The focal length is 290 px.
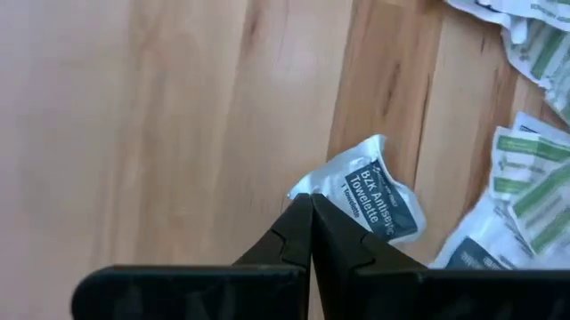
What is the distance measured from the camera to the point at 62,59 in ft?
0.352

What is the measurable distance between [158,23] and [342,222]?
0.102 m

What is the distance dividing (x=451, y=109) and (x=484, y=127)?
1.9 centimetres

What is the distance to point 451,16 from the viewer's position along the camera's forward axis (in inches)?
5.17

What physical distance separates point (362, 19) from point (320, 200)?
0.082 metres

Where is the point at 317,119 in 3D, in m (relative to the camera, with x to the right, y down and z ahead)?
(0.013, -0.018, 0.124)

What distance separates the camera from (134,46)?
4.37 inches

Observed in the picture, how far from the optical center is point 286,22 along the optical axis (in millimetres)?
120

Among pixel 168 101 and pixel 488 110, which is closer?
pixel 168 101

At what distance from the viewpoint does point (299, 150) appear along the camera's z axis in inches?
4.88

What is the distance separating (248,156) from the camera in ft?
0.396

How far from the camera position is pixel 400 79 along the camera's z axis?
5.10 inches

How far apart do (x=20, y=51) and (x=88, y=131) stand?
0.119 feet

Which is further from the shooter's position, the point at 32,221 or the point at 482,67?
the point at 482,67

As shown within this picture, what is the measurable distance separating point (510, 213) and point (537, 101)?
56mm

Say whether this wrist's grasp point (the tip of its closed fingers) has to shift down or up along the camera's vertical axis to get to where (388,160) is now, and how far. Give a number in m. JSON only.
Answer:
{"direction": "up", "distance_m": 0.020}

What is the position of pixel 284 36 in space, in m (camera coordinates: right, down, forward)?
(-0.001, -0.053, 0.120)

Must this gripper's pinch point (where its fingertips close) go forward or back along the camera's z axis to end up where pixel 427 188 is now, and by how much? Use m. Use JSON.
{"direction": "forward", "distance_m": 0.025}

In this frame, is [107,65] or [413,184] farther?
[413,184]

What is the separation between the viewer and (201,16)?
4.50 inches

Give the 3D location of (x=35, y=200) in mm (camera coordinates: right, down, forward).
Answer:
(-96, 15, 108)

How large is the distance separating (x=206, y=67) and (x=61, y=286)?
4.07 inches

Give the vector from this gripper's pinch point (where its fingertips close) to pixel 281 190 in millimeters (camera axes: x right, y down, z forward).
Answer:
(-12, -7, 14)

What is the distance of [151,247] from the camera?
0.381 ft

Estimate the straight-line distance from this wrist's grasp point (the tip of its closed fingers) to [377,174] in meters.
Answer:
0.037
